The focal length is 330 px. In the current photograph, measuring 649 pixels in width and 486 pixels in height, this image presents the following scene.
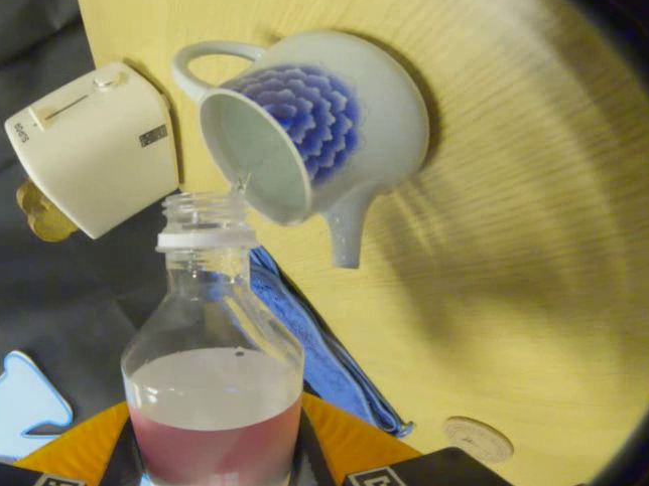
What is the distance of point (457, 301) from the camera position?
194 millimetres

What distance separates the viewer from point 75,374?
33.9 centimetres

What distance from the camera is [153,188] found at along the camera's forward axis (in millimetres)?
374

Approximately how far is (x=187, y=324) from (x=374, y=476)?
3.09 inches

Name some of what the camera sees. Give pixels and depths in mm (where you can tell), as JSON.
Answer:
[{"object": "wooden table", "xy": [519, 193]}, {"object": "teapot", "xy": [312, 128], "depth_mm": 95}, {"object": "water bottle", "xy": [214, 394]}, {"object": "coaster", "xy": [478, 438]}, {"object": "blue cloth", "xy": [328, 354]}]

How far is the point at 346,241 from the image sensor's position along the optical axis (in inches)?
4.87

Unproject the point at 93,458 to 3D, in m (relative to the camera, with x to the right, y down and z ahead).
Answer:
(-0.064, 0.079, 0.059)

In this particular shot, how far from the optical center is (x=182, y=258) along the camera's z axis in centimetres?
9.1

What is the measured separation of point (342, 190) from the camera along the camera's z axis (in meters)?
0.11

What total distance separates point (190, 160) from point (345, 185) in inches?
13.05

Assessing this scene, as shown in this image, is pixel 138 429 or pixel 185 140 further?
pixel 185 140

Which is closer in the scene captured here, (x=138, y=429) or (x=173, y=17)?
(x=138, y=429)

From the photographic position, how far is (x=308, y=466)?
0.269ft

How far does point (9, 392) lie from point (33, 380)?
0.06 metres

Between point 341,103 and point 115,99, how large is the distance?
0.25m

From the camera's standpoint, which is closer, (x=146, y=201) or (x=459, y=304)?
(x=459, y=304)

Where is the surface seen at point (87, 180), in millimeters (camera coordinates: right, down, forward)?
(-232, -78, 254)

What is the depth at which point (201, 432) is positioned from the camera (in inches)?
2.88
